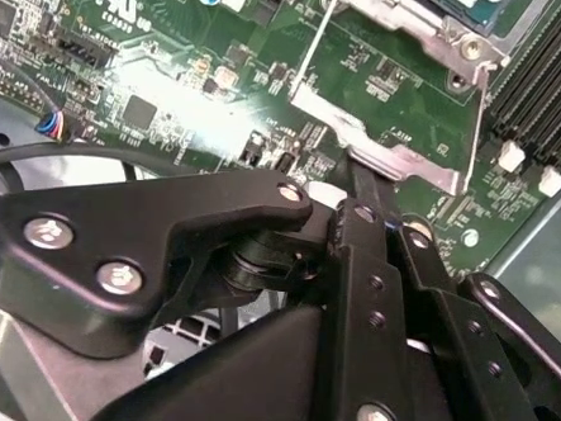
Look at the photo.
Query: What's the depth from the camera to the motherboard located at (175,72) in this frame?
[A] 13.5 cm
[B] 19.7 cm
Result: B
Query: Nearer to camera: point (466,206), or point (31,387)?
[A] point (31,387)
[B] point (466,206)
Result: A
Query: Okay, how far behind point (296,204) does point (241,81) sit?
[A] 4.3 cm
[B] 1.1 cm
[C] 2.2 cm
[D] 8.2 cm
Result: D
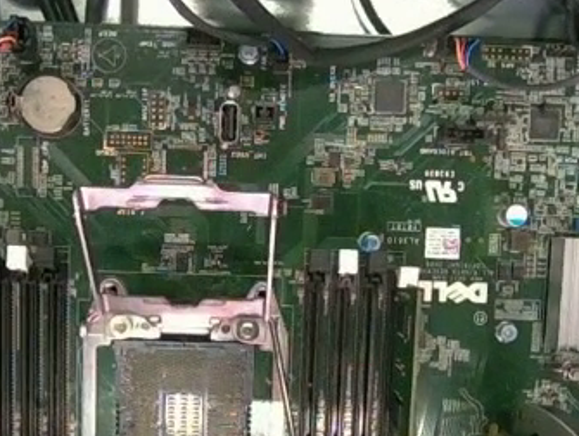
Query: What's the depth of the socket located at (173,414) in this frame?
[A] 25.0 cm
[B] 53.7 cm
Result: A
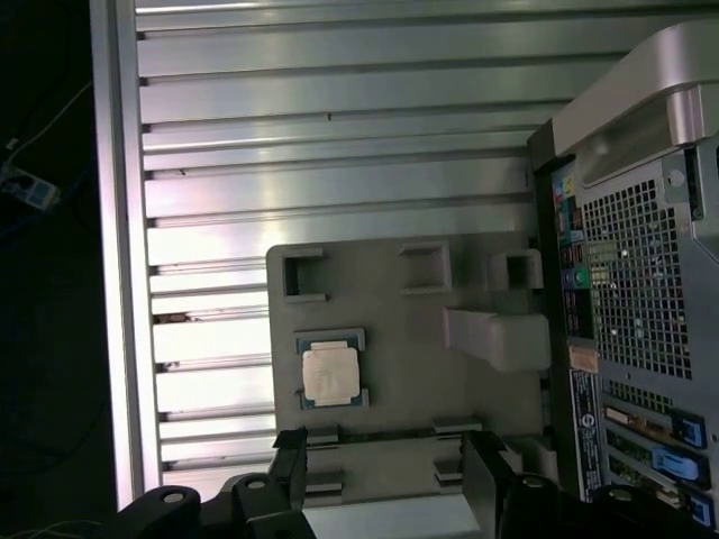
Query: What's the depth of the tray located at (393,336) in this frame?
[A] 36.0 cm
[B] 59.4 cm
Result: A
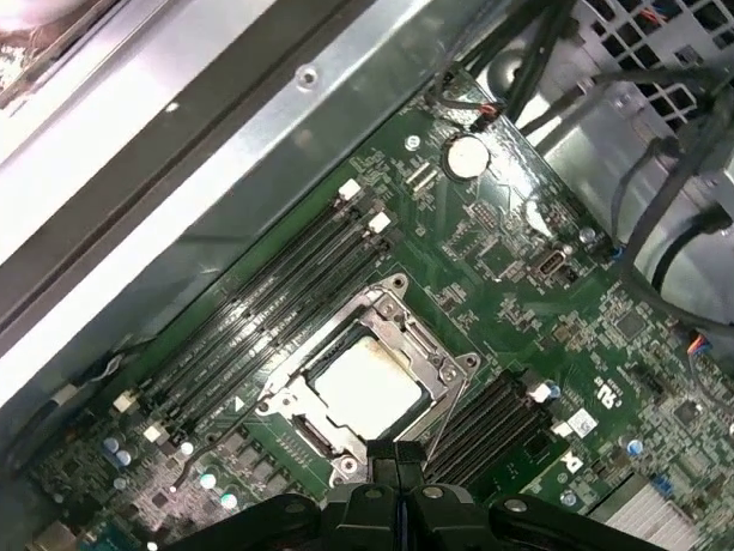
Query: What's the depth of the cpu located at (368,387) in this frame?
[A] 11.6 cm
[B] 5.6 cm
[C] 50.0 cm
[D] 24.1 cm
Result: D
